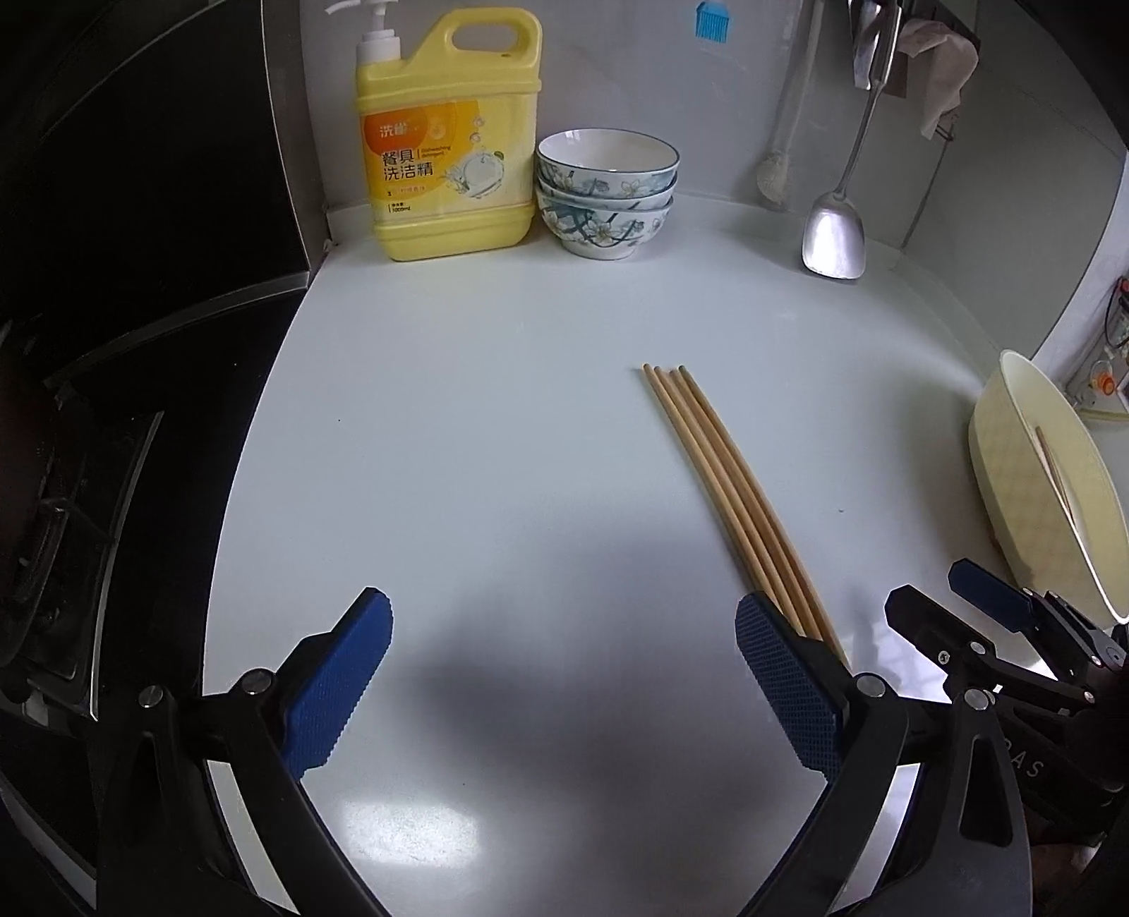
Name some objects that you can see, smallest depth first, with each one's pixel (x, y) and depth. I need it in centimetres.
wooden chopstick: [824, 630], 17.4 cm
wooden chopstick: [724, 506], 20.9 cm
floral ceramic bowl: [662, 199], 28.9 cm
floral ceramic bowl: [595, 233], 30.5 cm
floral ceramic bowl: [598, 163], 31.3 cm
metal spatula: [833, 247], 34.9 cm

